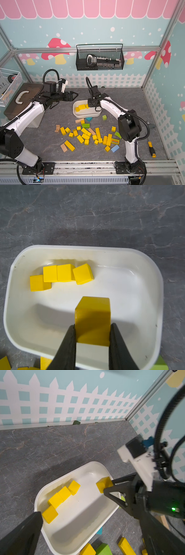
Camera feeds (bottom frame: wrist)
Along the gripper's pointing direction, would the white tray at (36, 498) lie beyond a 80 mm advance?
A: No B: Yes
B
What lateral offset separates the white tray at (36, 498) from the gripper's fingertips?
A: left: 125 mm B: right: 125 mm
A
